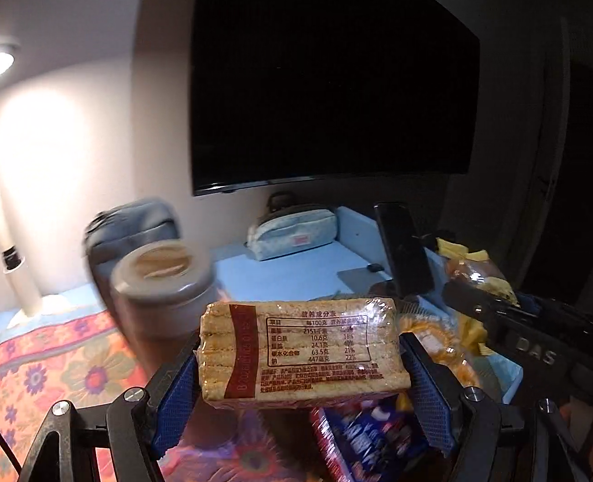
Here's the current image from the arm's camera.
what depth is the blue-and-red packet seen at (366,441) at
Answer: 154 mm
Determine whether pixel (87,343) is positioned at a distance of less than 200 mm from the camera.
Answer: No
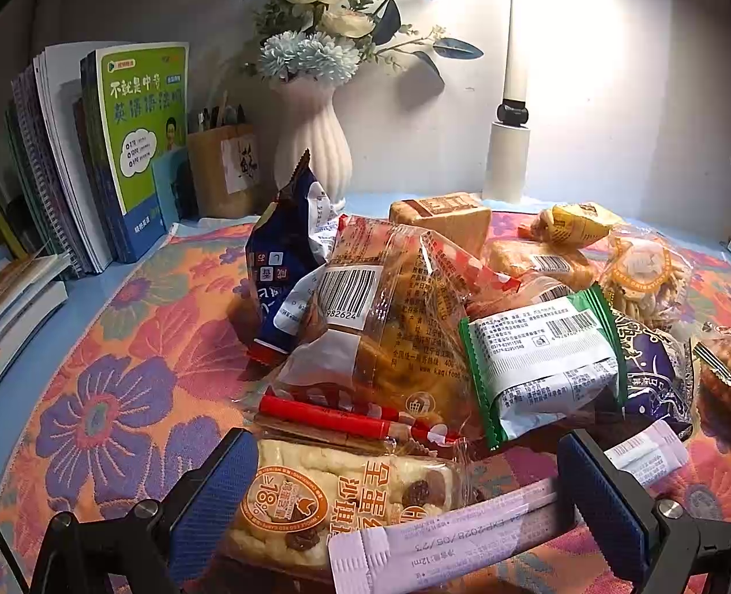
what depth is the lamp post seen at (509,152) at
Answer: 355 mm
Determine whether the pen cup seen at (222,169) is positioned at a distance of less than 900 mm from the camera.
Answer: Yes
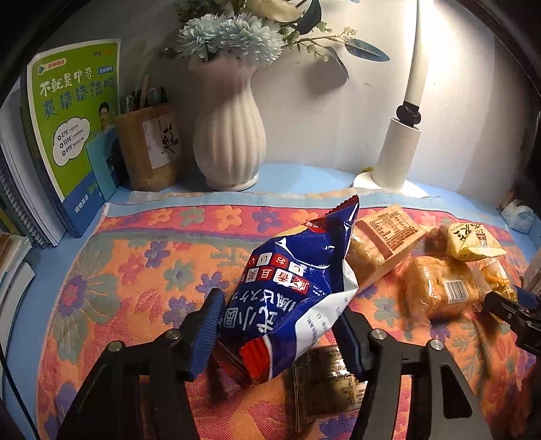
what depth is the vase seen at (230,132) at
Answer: 201 mm
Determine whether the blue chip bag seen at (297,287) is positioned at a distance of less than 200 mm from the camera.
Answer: Yes
